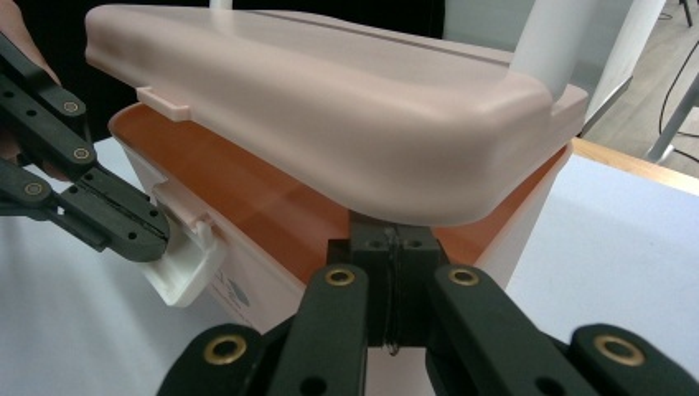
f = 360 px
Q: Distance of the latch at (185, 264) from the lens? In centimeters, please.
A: The distance between the lens and the latch at (185, 264) is 14.0 cm.
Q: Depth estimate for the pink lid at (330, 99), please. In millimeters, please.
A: The pink lid at (330, 99) is at a depth of 78 mm.
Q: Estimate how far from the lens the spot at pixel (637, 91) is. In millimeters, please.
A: The spot at pixel (637, 91) appears at a camera distance of 1943 mm.
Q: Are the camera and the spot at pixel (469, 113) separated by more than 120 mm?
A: No.
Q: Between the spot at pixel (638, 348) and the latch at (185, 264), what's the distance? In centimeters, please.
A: The 3D distance between the spot at pixel (638, 348) and the latch at (185, 264) comes to 13.8 cm.
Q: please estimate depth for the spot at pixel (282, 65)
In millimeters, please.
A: From the viewpoint of this photo, the spot at pixel (282, 65) is 88 mm away.
